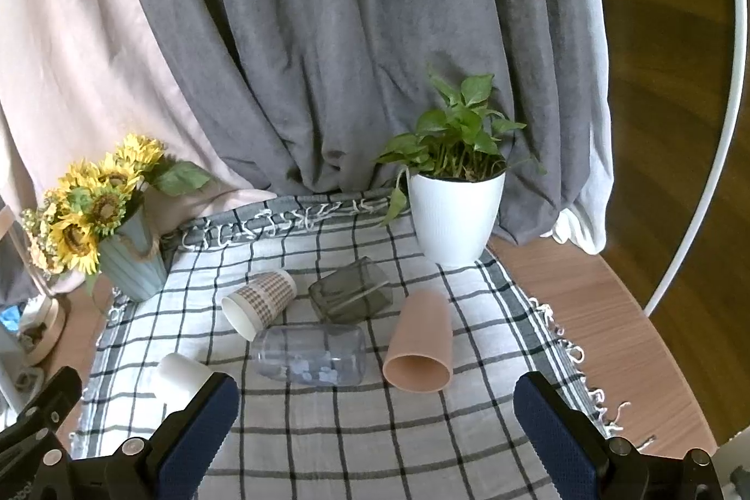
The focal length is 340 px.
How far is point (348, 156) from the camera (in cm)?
52.0
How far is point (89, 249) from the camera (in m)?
0.339
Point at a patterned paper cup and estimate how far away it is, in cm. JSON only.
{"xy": [250, 308], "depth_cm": 40.3}
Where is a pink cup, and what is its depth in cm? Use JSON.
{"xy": [423, 335], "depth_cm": 34.5}
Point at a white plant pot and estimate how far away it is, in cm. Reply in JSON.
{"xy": [453, 215], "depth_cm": 43.0}
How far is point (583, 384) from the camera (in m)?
0.333
